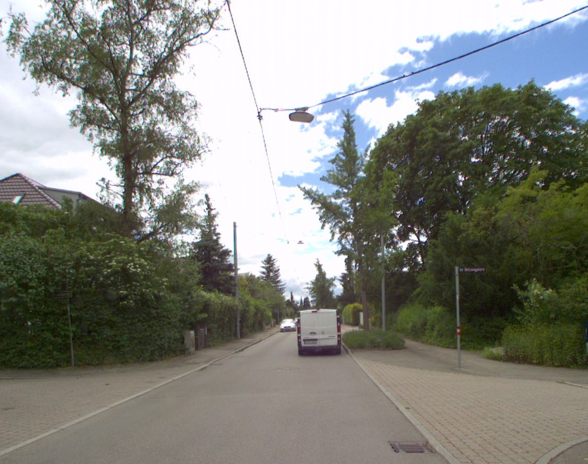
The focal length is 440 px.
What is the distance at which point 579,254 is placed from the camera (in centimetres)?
2158

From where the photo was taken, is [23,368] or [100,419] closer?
[100,419]

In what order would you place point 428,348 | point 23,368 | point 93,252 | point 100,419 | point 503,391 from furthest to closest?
point 428,348 > point 93,252 > point 23,368 > point 503,391 > point 100,419

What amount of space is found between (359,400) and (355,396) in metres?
0.45

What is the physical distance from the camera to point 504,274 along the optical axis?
60.0 feet

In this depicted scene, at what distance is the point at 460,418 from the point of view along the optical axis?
6.59m

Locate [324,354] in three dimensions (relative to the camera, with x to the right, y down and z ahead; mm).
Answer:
(1289, 4981, 17718)

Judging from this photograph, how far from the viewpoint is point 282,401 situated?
316 inches

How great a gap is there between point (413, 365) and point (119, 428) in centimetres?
1025

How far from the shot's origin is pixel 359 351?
60.3 feet

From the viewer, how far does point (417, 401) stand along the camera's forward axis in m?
7.90

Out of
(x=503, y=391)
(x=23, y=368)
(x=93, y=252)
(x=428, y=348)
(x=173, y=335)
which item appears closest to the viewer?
(x=503, y=391)

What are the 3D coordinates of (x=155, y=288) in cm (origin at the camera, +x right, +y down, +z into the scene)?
(-528, 217, 1701)

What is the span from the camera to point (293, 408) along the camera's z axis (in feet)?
24.1

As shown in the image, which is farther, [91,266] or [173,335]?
[173,335]

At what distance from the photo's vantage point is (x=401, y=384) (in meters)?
10.0

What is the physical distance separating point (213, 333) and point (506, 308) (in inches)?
655

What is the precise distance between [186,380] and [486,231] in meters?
14.2

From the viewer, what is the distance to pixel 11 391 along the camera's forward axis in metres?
10.5

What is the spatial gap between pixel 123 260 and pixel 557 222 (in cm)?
1969

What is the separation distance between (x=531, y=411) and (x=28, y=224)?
1765cm

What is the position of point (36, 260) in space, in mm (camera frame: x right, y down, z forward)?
(-8550, 1016, 15146)

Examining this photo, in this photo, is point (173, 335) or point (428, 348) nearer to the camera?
point (173, 335)
